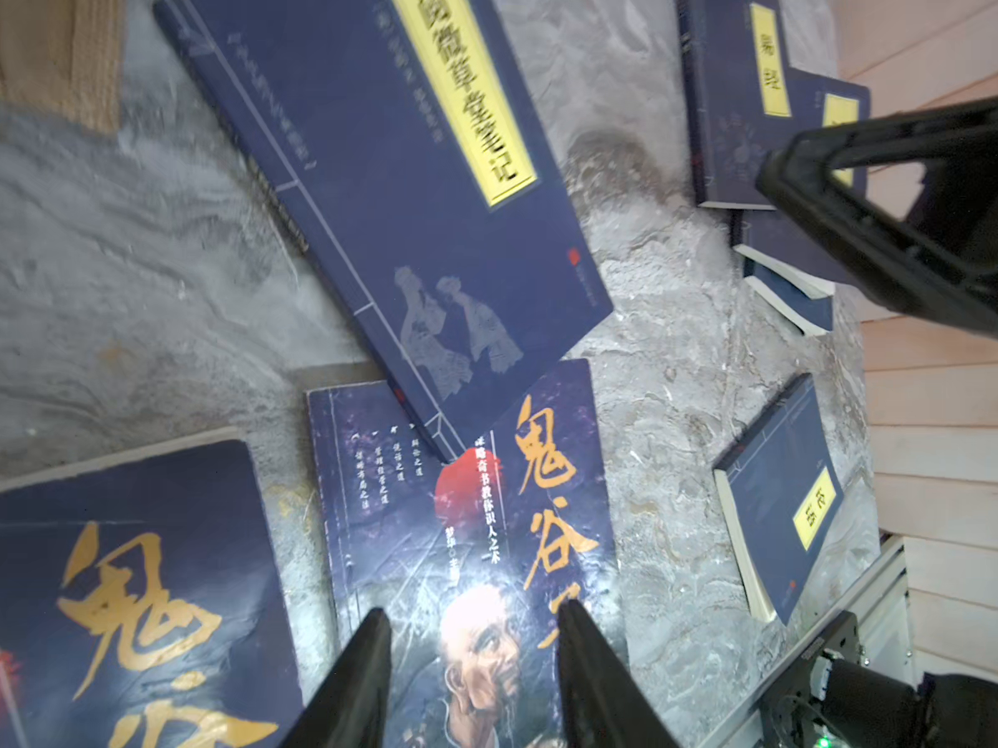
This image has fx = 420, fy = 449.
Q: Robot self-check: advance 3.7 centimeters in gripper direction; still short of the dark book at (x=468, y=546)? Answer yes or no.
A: yes
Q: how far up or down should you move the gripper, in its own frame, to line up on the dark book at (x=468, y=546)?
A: down: 5.4 centimeters
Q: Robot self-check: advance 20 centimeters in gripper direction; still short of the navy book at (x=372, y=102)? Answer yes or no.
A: no
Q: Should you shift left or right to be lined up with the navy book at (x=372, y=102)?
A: left
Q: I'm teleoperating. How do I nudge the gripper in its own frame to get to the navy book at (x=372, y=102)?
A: left: 4.1 centimeters; up: 10.6 centimeters; forward: 13.4 centimeters
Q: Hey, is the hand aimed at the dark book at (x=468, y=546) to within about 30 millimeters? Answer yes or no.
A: no
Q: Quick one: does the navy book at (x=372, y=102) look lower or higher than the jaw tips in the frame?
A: higher
